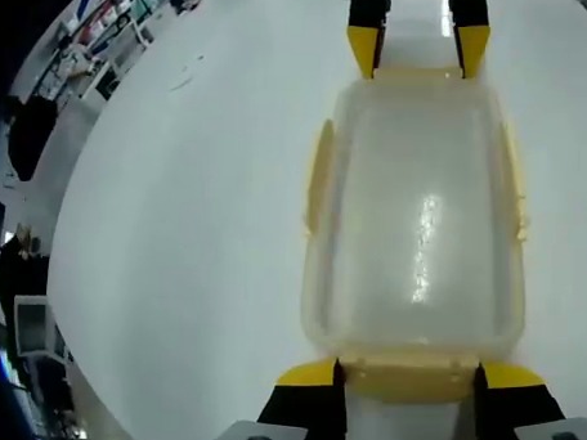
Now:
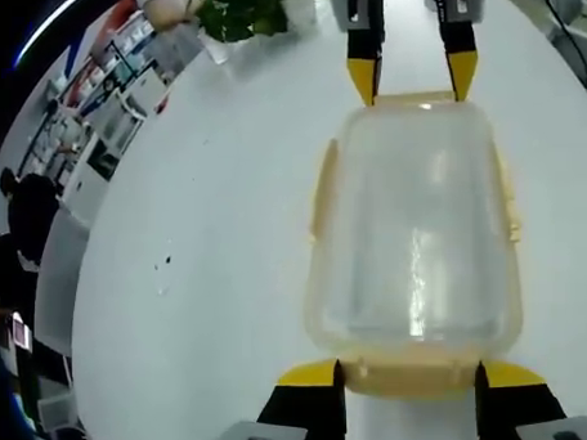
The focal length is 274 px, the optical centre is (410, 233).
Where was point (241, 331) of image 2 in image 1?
[265, 64]
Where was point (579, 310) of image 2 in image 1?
[559, 58]
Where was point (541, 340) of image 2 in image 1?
[528, 60]
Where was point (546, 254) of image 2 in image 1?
[526, 29]
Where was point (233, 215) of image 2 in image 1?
[277, 18]
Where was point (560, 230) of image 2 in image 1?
[538, 24]
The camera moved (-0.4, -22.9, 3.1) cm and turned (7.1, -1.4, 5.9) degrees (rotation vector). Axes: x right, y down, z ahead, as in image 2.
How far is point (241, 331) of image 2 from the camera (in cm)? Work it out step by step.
Match in image 1: (265, 64)
Lens distortion: too large to triangulate
Depth ≈ 21.4 cm
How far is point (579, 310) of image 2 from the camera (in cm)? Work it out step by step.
Match in image 1: (559, 58)
Lens distortion: too large to triangulate
Depth ≈ 19.0 cm
